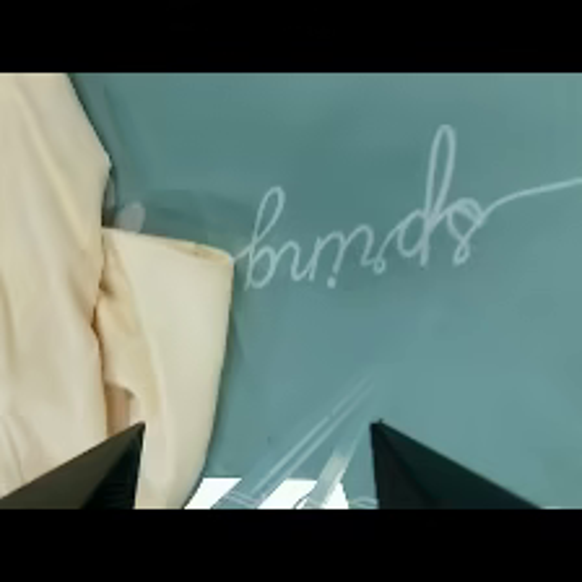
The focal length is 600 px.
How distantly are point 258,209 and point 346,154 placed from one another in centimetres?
4.2

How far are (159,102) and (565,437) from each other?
0.195 m

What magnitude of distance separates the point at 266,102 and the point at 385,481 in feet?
0.456

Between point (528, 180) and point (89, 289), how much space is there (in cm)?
18.0

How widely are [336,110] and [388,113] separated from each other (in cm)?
1.9

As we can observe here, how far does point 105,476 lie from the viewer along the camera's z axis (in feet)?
0.506

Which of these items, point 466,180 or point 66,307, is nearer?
point 466,180

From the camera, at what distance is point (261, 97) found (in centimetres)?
21.9

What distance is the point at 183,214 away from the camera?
253 millimetres

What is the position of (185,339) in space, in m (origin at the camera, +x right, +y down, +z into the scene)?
(-0.028, 0.006, 0.249)

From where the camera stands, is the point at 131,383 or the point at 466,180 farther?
the point at 131,383

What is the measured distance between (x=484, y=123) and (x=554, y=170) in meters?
0.025

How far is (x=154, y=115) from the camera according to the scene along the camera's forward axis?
0.802 ft

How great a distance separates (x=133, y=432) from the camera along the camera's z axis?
183mm

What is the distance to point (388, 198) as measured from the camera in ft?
0.674

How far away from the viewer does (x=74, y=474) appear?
5.86 inches

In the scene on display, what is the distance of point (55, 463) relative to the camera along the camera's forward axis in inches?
10.89

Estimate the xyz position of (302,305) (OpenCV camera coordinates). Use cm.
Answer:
(2.0, -0.7, 23.7)

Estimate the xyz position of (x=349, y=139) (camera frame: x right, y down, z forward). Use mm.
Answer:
(34, -64, 206)

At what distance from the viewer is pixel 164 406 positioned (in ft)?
0.841
